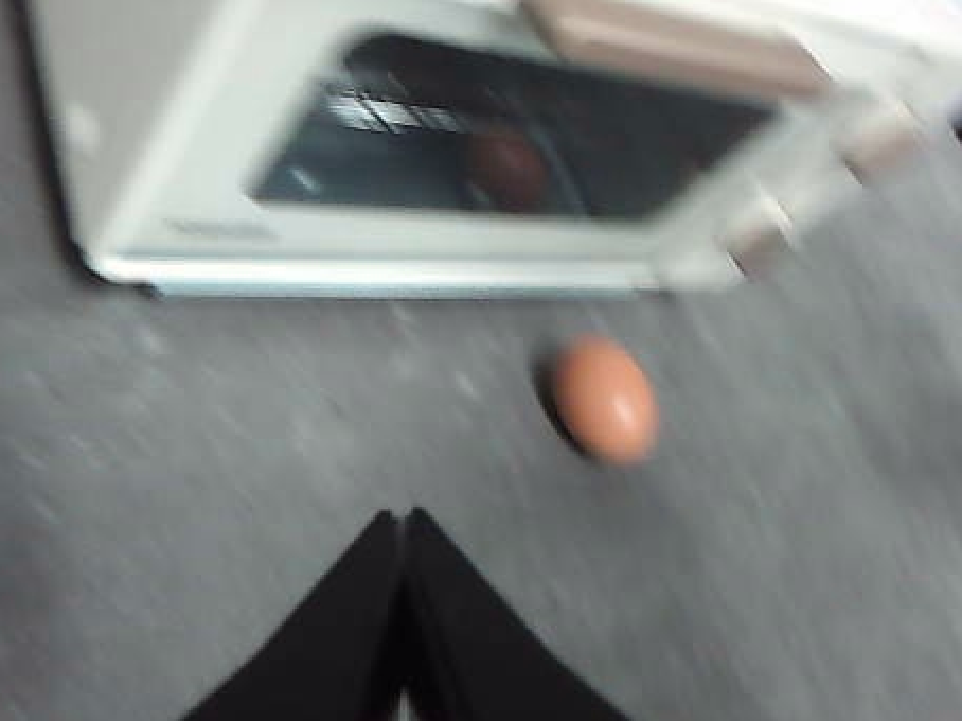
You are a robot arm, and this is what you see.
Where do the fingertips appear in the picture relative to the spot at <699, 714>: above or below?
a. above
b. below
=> a. above
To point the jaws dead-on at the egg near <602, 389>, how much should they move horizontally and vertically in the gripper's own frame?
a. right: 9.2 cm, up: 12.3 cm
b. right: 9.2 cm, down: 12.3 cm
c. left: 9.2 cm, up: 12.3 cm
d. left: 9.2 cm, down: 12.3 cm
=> b. right: 9.2 cm, down: 12.3 cm
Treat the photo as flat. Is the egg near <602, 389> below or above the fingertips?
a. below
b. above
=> b. above
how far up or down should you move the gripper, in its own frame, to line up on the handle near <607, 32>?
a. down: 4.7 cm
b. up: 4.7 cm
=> b. up: 4.7 cm
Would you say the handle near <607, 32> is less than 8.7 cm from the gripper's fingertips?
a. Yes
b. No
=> b. No
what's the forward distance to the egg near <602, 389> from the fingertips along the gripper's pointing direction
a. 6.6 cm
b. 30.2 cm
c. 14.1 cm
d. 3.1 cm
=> b. 30.2 cm
